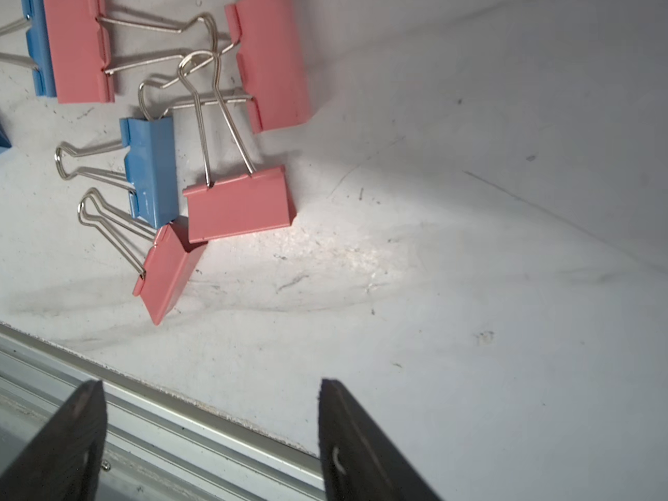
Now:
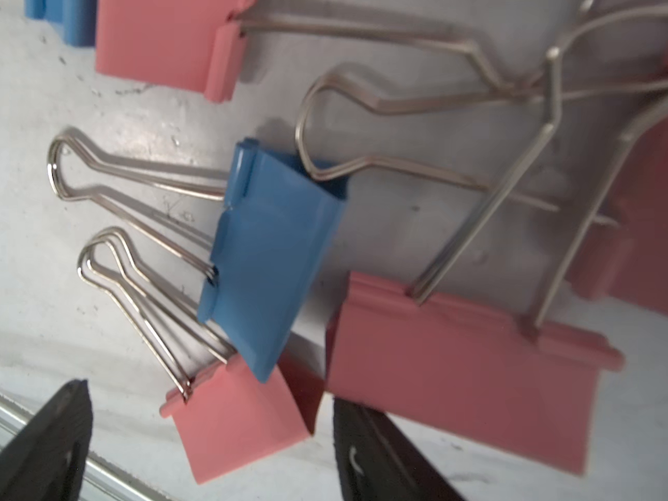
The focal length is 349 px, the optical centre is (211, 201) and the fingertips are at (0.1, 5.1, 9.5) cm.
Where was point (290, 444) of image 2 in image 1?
[189, 276]
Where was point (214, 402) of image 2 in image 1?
[154, 272]
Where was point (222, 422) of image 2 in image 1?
[160, 283]
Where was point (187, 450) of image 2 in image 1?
[149, 310]
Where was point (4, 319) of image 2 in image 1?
[49, 277]
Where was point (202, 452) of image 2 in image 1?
[154, 305]
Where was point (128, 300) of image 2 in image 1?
[105, 230]
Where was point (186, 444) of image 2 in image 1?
[148, 307]
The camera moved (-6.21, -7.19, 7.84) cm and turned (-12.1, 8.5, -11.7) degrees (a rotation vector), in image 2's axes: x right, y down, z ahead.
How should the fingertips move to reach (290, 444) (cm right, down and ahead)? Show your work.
Same point in image 1: (189, 276)
Lens distortion: small
With the camera's turn undone = (189, 276) rotated by (12.1, -8.5, 11.7) degrees = (130, 191)
Parallax in y = 191 - 444 = -253 px
Pixels from centre = 191 - 201 = -10 px
Depth = (focal length * move down - pixels from centre * move ahead) / parallax = (349 * (-7.19) - (-10) * 7.84) / (-253) = (-2509.31 - (-78.4)) / (-253) = -2430.91 / (-253) = 9.6 cm
Right of the camera ~ 2.2 cm
Down from the camera ~ 6.2 cm
From the fingertips = (right, down, depth) - fingertips = (2.2, 6.2, 9.6) - (0.1, 5.1, 9.5) = (2.1, 1.1, 0.1) cm
Is that point where the fingertips would close? maybe
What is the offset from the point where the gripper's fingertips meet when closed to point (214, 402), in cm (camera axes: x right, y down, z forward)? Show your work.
Same point in image 1: (154, 272)
Lens distortion: small
With the camera's turn undone = (154, 272) rotated by (12.1, -8.5, 11.7) degrees = (95, 180)
Parallax in y = 180 - 402 = -222 px
Pixels from centre = 180 - 201 = -21 px
Depth = (focal length * move down - pixels from centre * move ahead) / parallax = (349 * (-7.19) - (-21) * 7.84) / (-222) = (-2509.31 - (-164.64)) / (-222) = -2344.67 / (-222) = 10.6 cm
Right of the camera ~ 0.1 cm
Down from the camera ~ 5.8 cm
From the fingertips = (right, down, depth) - fingertips = (0.1, 5.8, 10.6) - (0.1, 5.1, 9.5) = (0.0, 0.7, 1.1) cm
Is that point where the fingertips would close? maybe
